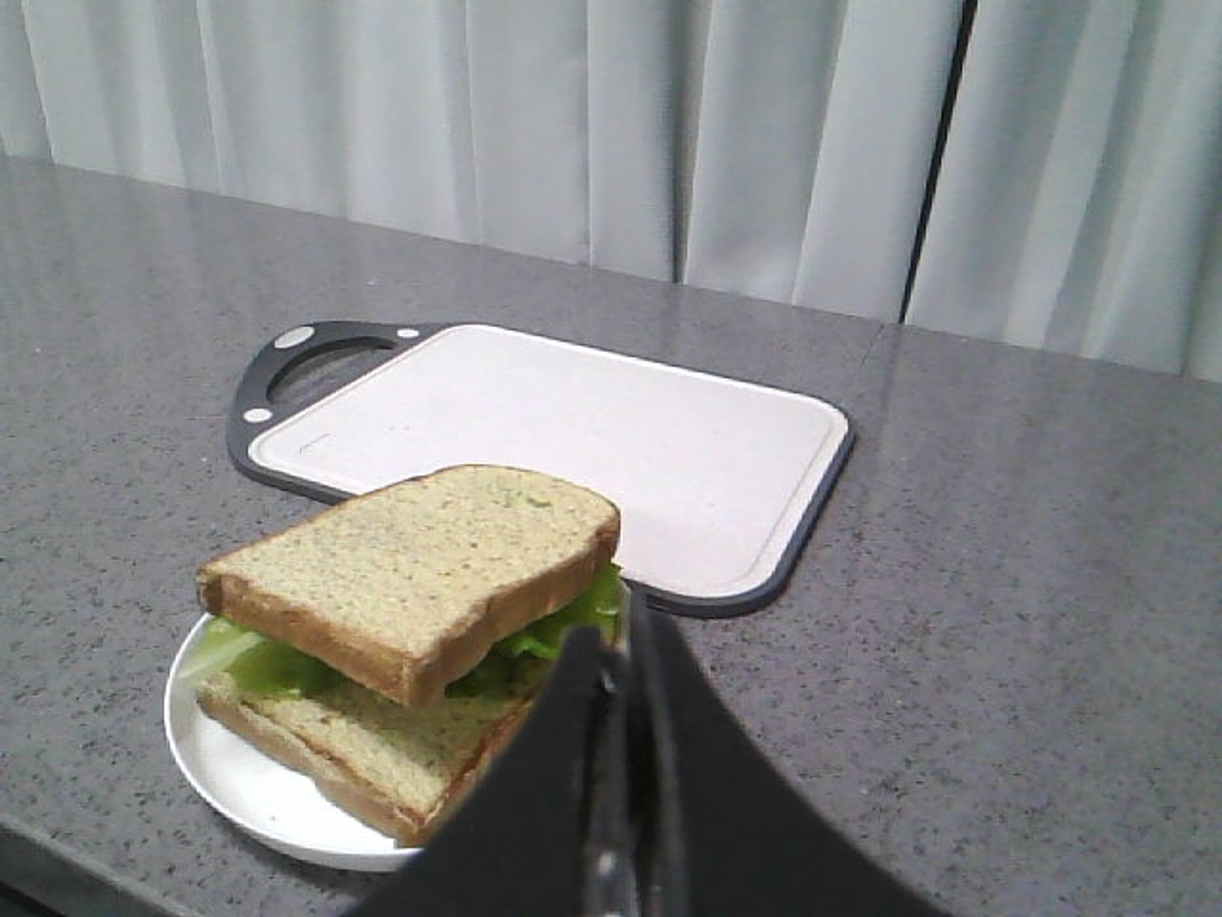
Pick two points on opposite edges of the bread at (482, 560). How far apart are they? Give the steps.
Real size ≈ 13.7 cm
Edges: (292, 645), (612, 503)
Size in the image = √((612 - 292)² + (645 - 503)²) = 350 px
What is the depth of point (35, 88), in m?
1.04
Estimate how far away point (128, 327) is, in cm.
68.6
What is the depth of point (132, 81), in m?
0.99
